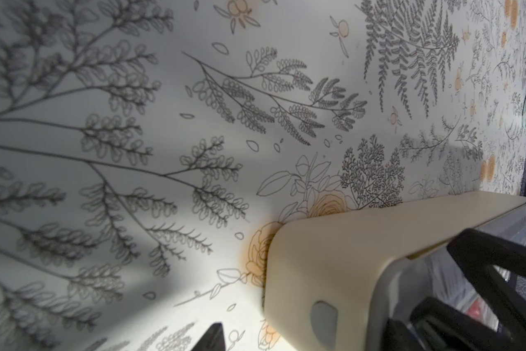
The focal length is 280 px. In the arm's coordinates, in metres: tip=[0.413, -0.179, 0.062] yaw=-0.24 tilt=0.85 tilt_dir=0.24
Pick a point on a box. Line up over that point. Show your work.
Box: pixel (353, 257)
Spot straight below the gripper: (239, 290)
Offset right in the image ≈ 0.019 m
Offset up in the image ≈ 0.022 m
Image right, in the arm's axes = (cos(yaw), sin(yaw)) = (cos(-0.24), sin(-0.24)) = (0.971, -0.238)
Image up, in the arm's axes = (-sin(yaw), cos(yaw)) = (0.238, 0.971)
Move = offset right * image right + offset up * image up = 0.019 * (0.971, -0.238) + 0.022 * (0.238, 0.971) = (0.024, 0.017) m
Goal = tip + move = (0.413, -0.179) + (0.024, 0.017) = (0.437, -0.162) m
Distance to move = sqrt(0.024^2 + 0.017^2) = 0.029 m
Lined up to begin with (within 0.02 m)? 0.029 >= 0.02, so no
